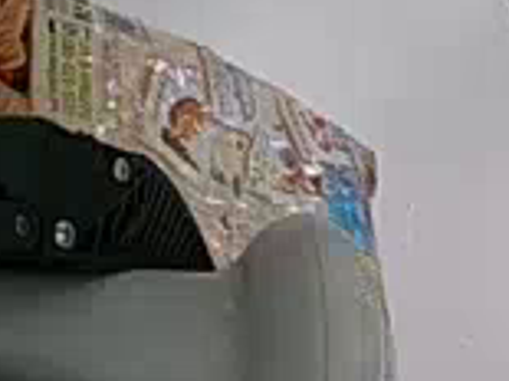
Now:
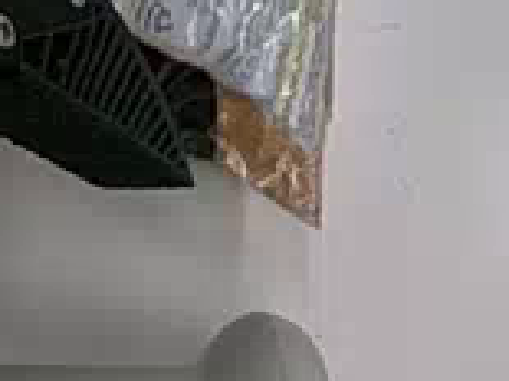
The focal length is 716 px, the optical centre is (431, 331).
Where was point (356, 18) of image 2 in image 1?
[395, 248]
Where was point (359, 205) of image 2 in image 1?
out of view
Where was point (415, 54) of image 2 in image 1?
[444, 259]
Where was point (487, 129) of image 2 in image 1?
out of view
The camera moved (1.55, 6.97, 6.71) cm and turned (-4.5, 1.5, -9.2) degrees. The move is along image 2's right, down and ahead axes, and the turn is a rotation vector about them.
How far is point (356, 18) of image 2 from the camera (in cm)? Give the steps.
Match in image 1: (395, 248)
Lens distortion: small
Without the rotation = (395, 248) rotated by (4.5, -1.5, 9.2) degrees = (394, 184)
Shift in y = 184 - 18 = 166 px
Pixels from centre = 184 - 331 = -147 px
Depth = (focal length × move down - pixels from centre × move ahead) / shift = (716 × 6.97 - (-147) × 6.71) / 166 = (4990.52 - (-986.37)) / 166 = 5976.89 / 166 = 36.0 cm
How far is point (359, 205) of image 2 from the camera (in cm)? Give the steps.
Match in image 1: out of view, so can't triangulate
Estimated depth ≈ 33.7 cm
